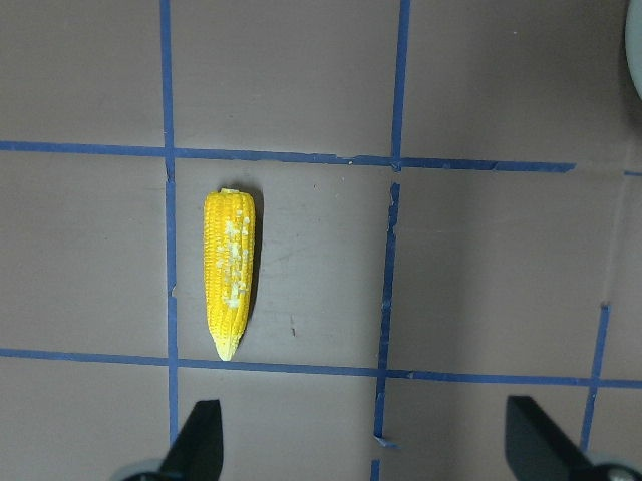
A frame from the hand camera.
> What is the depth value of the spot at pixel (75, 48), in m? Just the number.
0.470
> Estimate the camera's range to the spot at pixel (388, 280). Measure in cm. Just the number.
50.9
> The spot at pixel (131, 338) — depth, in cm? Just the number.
53.0
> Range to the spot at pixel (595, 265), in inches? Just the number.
19.7
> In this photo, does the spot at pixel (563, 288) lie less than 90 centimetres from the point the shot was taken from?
Yes
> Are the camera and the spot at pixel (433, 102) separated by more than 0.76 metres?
No
